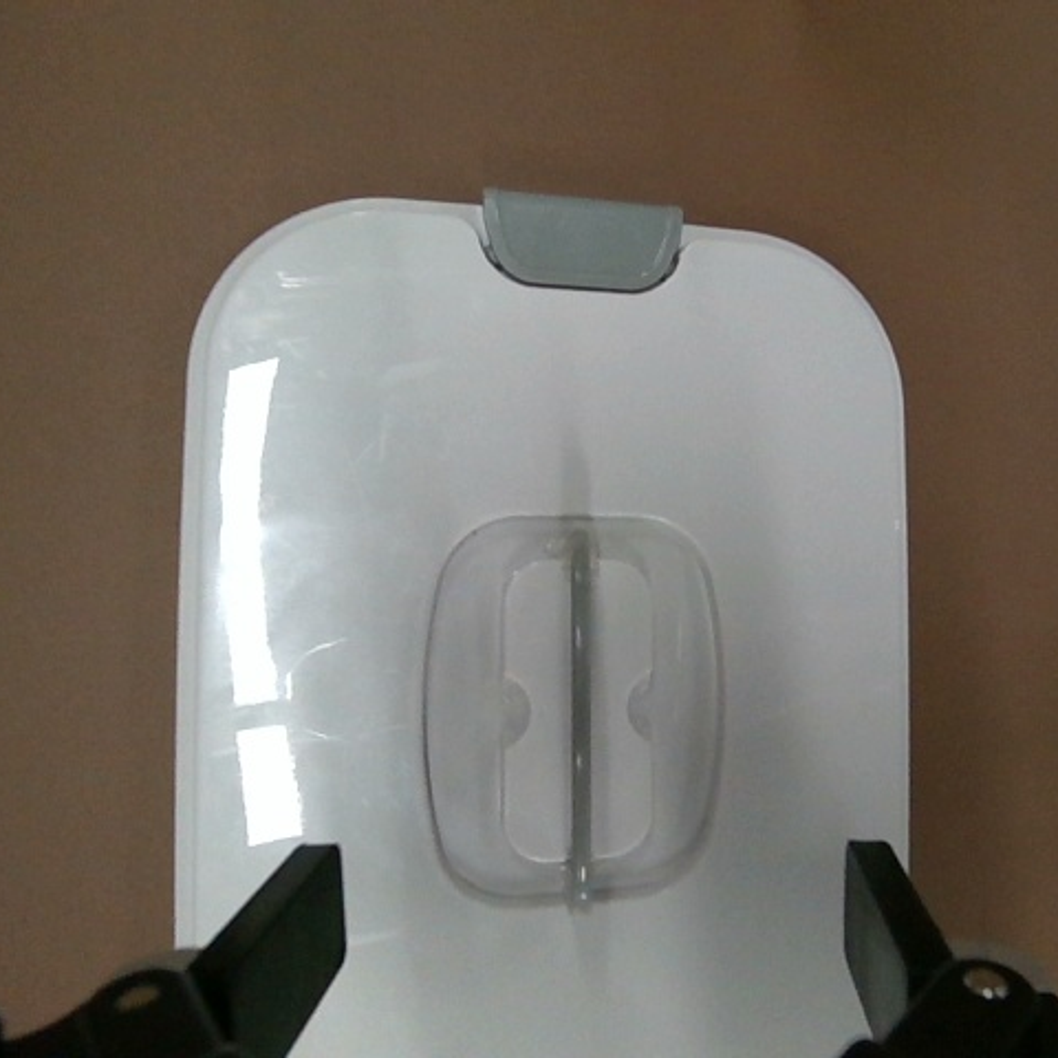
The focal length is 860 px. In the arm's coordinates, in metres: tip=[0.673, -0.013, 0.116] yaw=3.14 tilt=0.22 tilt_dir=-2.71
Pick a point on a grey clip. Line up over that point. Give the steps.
Grey clip: pixel (587, 243)
Going straight down, the gripper lands at: (551, 736)
Offset right in the image: about 0.015 m
Offset up in the image: about 0.157 m
Image right, in the arm's axes = (cos(yaw), sin(yaw)) = (cos(3.14), sin(3.14)) = (-1.000, 0.002)
Image up, in the arm's axes = (-sin(yaw), cos(yaw)) = (-0.002, -1.000)
Move = offset right * image right + offset up * image up = 0.015 * (-1.000, 0.002) + 0.157 * (-0.002, -1.000) = (-0.015, -0.157) m
New position = tip + move = (0.673, -0.013) + (-0.015, -0.157) = (0.658, -0.170) m
Length of the move = sqrt((-0.015)^2 + (-0.157)^2) = 0.158 m
Lined up before moving (within 0.02 m)? 0.158 >= 0.02, so no
